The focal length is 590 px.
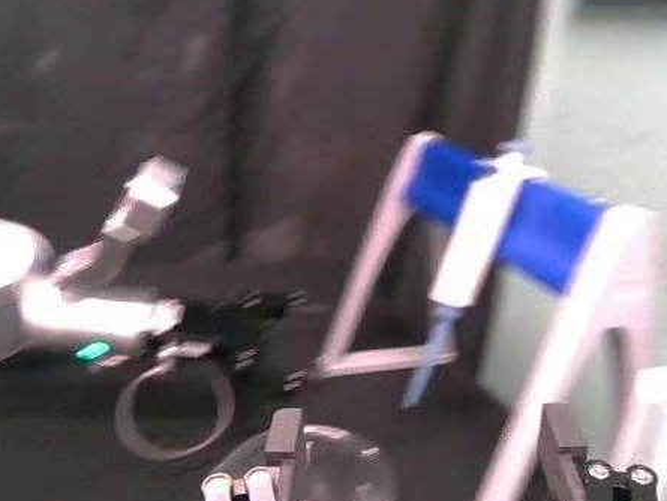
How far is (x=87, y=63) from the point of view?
0.77 m

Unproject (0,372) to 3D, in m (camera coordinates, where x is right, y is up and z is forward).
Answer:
(-0.318, -0.117, 0.591)

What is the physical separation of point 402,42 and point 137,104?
15.90 inches

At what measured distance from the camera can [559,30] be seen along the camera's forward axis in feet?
2.94

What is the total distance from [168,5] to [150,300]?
0.47m

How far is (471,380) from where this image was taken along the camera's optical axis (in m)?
0.68

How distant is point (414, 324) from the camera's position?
792 millimetres

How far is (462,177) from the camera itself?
1.718 feet

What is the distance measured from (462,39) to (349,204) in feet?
1.05

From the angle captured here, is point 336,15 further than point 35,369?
Yes

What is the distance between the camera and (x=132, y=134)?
2.688ft

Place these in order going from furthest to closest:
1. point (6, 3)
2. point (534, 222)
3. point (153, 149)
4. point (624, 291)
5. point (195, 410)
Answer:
point (153, 149) → point (6, 3) → point (195, 410) → point (534, 222) → point (624, 291)

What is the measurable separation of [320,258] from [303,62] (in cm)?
31.6

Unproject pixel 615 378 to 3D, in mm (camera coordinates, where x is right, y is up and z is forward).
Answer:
(206, -94, 419)

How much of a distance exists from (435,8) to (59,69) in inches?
21.40

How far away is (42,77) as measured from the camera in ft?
2.51

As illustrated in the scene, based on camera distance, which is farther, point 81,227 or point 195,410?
point 81,227

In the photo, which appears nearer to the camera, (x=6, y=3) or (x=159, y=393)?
(x=159, y=393)

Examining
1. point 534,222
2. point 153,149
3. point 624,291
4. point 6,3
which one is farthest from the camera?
point 153,149

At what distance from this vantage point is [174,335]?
478 mm

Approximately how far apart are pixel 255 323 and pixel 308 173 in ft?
1.56

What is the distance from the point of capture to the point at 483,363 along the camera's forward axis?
109.7 cm

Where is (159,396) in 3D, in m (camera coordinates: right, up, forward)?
(-0.166, -0.140, 0.582)
